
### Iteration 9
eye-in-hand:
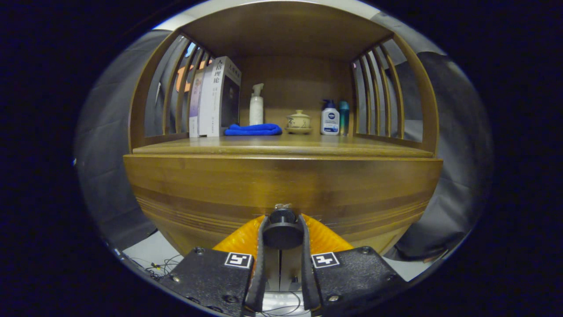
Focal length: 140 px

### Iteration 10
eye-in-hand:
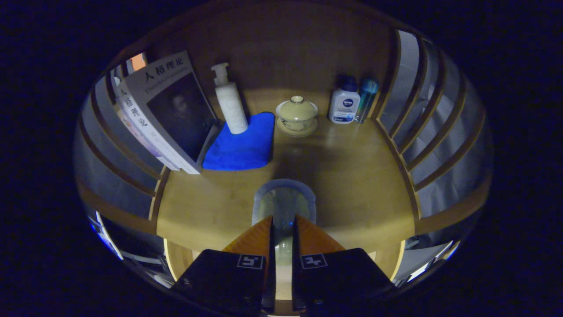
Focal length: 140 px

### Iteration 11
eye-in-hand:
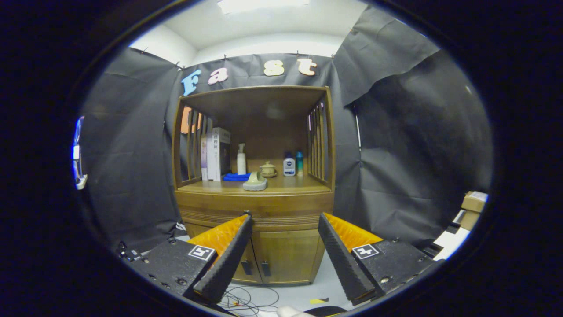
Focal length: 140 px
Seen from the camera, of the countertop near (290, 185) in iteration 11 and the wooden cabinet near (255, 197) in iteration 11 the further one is the countertop.
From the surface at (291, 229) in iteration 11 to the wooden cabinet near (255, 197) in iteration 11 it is 0.17 m.
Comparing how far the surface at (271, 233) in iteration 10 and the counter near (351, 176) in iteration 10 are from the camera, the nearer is the surface at (271, 233) in iteration 10.
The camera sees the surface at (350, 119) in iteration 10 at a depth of 0.29 m.
